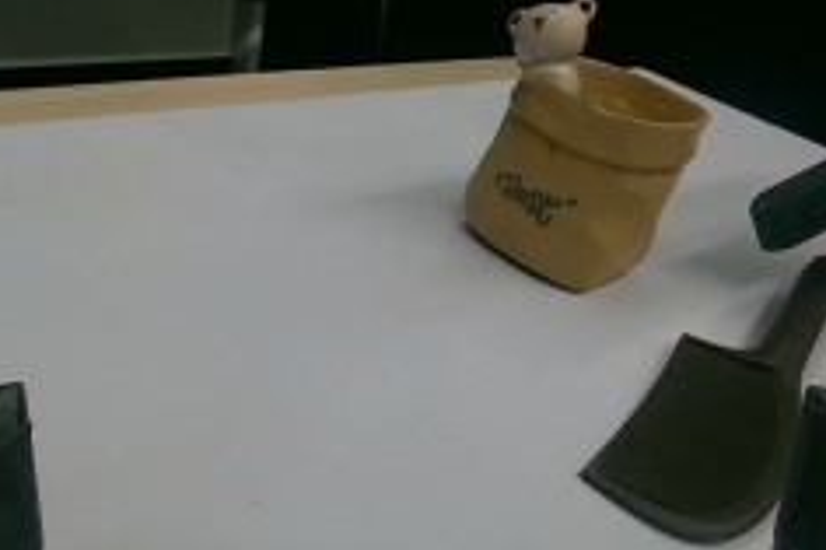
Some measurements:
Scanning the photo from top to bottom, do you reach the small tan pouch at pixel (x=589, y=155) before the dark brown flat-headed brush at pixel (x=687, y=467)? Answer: yes
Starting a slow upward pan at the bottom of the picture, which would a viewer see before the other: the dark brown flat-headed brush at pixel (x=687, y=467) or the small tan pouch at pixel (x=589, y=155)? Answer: the dark brown flat-headed brush
